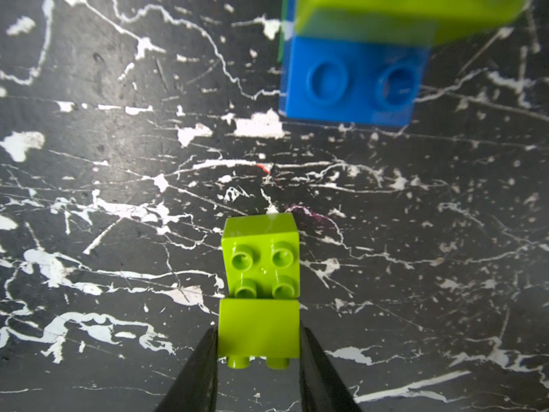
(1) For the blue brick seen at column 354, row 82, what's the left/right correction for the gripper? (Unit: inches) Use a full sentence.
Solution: Lining my fingers up with the blue brick seen at column 354, row 82 takes a sideways move of 0.9 in right.
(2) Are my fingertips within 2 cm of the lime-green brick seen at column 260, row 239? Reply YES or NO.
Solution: NO.
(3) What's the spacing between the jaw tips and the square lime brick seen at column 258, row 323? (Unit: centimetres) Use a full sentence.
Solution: The gap from the gripper tips to the square lime brick seen at column 258, row 323 is around 1.6 cm.
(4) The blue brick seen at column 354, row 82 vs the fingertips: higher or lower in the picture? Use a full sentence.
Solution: In the picture, the blue brick seen at column 354, row 82 appears higher than the fingertips.
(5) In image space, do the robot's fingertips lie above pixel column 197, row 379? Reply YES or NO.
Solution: YES.
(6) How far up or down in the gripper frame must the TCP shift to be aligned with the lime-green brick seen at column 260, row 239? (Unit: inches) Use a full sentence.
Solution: The TCP, moving up or down in gripper coordinates to center on the lime-green brick seen at column 260, row 239, needs to go 1.5 in up.
